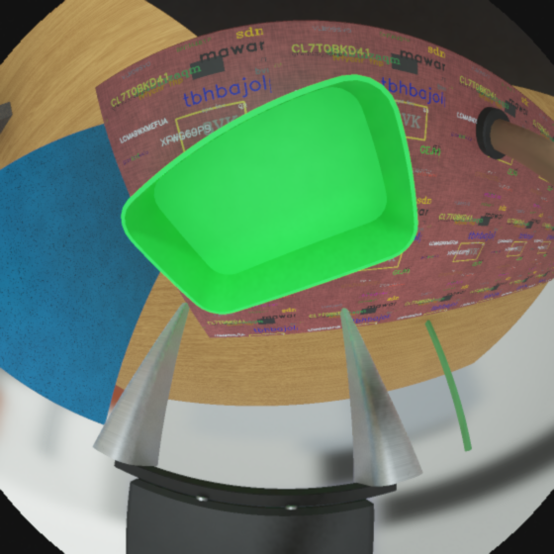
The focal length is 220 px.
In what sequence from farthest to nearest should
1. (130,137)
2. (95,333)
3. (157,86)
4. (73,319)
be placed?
(95,333) > (73,319) > (130,137) > (157,86)

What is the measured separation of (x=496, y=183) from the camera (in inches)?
8.92

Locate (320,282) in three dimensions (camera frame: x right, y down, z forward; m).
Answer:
(0.056, 0.007, 0.277)

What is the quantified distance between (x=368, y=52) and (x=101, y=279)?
29.15 inches

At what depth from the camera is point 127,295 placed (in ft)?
1.913

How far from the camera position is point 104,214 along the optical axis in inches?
19.02

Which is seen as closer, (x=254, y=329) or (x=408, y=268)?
(x=408, y=268)

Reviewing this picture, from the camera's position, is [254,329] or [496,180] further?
[254,329]

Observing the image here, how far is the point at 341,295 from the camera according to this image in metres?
0.426

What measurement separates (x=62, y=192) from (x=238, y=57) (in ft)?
1.688

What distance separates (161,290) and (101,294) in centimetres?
102.9

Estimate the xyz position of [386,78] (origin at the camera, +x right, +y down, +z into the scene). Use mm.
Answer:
(132, -239, 159)

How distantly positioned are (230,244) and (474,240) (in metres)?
0.495

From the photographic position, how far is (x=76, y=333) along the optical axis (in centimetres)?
35.8

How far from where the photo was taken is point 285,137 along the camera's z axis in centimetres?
22.2

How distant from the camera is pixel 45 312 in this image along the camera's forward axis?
0.271m

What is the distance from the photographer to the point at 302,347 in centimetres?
202.7
